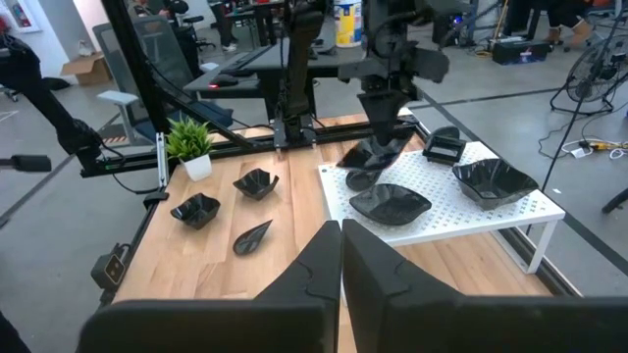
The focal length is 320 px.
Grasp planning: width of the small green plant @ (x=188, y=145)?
4.2 inches.
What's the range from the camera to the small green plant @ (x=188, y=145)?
31.0 inches.
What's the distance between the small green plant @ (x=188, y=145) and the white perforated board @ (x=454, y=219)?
24.6 inches.
